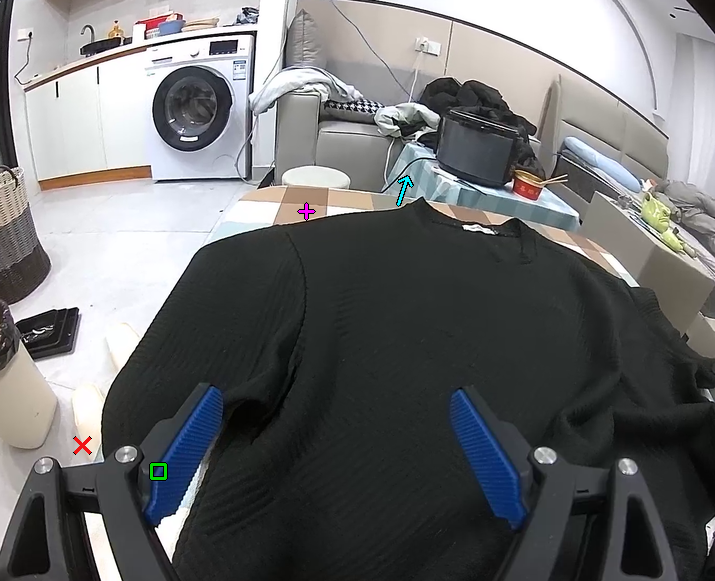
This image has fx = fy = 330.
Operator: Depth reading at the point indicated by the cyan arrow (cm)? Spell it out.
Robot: one hundred thirty-three centimetres
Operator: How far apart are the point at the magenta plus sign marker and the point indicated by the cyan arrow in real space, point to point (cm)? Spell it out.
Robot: one hundred centimetres
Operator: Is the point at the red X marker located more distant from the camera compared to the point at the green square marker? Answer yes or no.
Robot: yes
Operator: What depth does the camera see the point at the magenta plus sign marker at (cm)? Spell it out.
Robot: forty-five centimetres
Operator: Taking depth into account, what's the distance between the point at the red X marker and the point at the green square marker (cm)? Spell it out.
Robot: eighty-three centimetres
